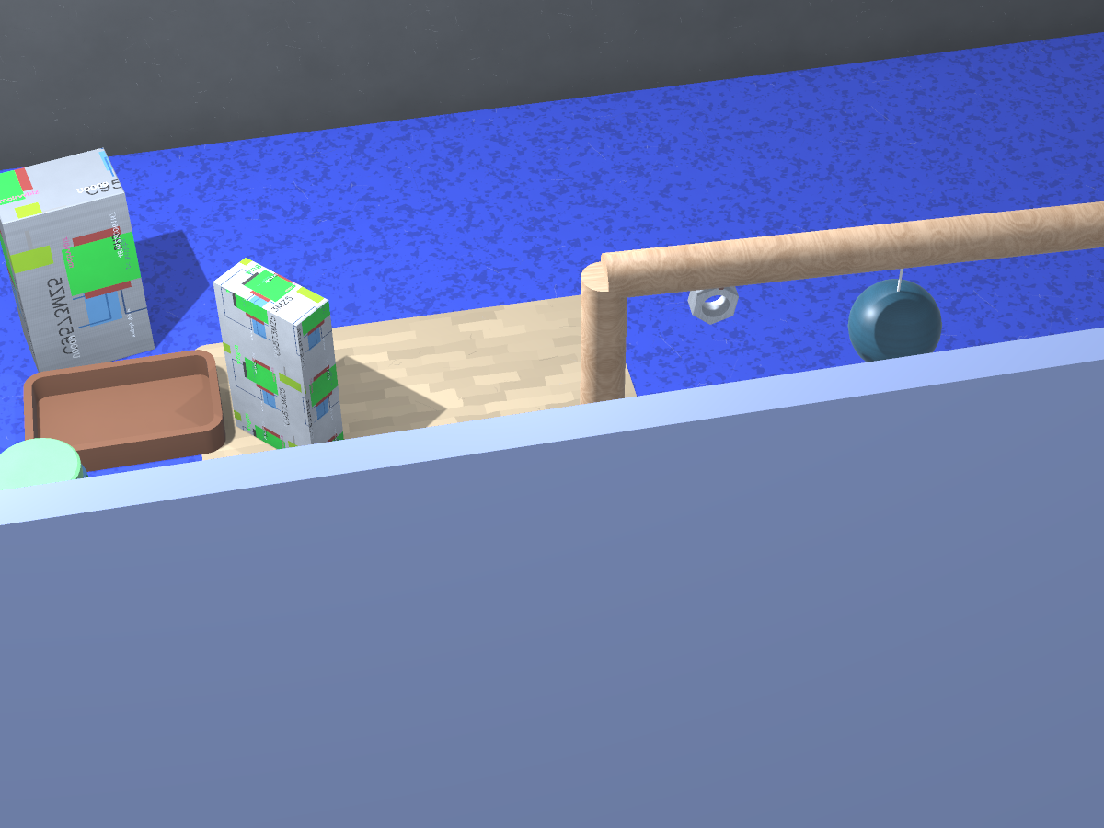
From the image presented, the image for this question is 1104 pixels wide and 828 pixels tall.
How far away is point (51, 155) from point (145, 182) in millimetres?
107

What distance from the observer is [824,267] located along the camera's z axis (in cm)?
115.8

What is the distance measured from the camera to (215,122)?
1.941 meters

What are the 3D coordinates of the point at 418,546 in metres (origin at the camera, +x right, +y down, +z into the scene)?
(-0.059, 0.058, 0.872)

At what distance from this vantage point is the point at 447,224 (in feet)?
6.058

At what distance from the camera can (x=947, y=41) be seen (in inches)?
80.99

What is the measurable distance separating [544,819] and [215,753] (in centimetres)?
18.8

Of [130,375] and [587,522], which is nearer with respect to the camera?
[587,522]

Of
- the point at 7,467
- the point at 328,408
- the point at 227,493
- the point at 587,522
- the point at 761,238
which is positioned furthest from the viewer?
the point at 328,408

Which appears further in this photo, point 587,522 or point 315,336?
point 315,336

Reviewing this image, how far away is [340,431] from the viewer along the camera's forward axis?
1625 mm

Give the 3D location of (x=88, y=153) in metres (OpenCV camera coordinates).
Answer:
(-0.382, -0.215, 1.643)

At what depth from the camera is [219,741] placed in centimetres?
93.6

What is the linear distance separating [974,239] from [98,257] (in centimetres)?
77.9

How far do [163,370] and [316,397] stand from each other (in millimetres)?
183

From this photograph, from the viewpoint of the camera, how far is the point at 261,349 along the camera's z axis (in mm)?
1558

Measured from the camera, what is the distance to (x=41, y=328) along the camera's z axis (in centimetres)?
166.0
